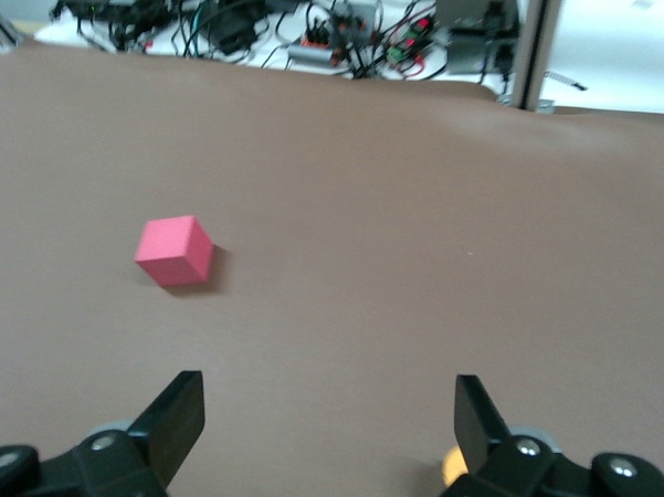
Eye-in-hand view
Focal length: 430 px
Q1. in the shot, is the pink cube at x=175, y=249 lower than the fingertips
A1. No.

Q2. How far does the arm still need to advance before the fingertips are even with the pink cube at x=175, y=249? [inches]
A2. Around 12.5 inches to go.

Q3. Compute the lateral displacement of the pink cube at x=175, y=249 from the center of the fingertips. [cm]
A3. Close to 19.5 centimetres to the left.

